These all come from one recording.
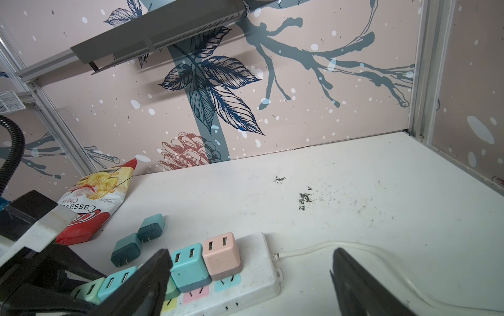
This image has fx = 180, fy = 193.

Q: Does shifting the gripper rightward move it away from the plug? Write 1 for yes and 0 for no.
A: 1
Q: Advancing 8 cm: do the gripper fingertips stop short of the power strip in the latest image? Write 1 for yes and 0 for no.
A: 0
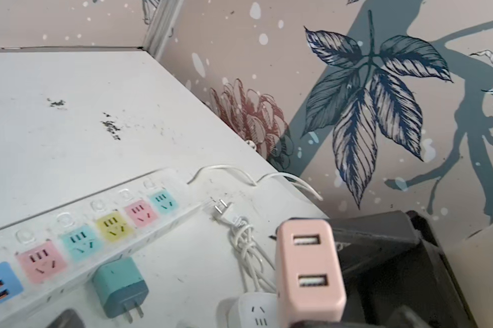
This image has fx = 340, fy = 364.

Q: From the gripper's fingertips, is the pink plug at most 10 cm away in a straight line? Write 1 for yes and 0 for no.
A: 1
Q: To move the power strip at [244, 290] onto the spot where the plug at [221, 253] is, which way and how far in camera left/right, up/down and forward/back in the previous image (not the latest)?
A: 2.8 cm to the left / 4.3 cm up / 0.1 cm back
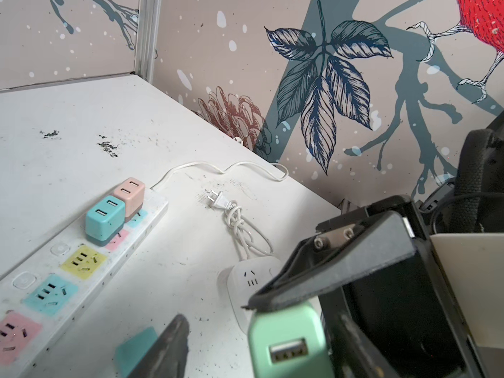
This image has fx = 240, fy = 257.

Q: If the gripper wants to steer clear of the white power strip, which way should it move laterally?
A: Right
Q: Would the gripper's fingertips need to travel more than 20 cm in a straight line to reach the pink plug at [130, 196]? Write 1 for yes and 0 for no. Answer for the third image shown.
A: 1
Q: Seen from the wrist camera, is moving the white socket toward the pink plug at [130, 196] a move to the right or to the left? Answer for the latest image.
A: Left
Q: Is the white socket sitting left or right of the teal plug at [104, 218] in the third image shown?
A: Right
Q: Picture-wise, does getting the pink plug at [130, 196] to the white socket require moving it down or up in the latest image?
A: Down
